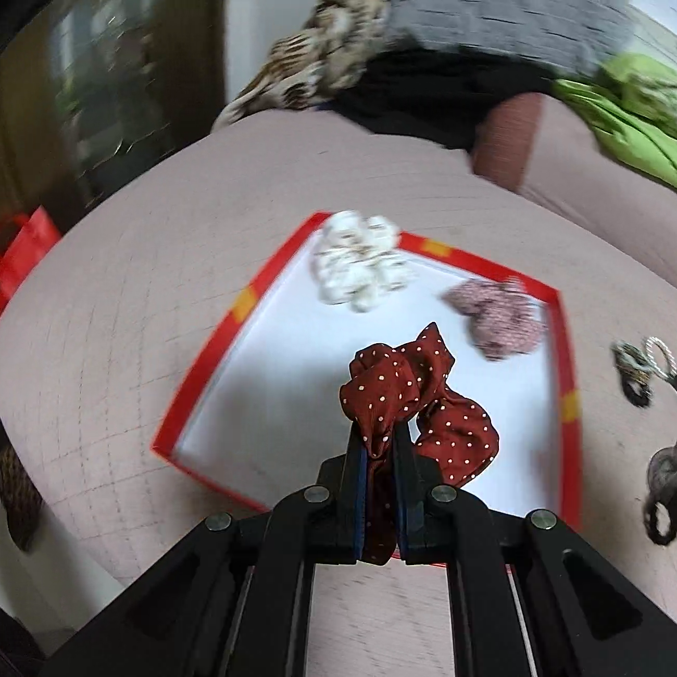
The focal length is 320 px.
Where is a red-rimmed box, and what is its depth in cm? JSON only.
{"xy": [196, 396], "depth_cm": 18.6}
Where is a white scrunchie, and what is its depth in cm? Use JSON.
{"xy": [357, 266], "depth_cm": 24.4}
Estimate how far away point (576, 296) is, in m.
0.340
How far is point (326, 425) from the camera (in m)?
0.200
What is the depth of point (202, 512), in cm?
15.7
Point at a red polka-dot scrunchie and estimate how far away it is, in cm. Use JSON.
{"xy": [420, 396], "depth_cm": 12.8}
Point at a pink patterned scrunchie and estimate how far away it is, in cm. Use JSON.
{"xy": [498, 318], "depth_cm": 24.4}
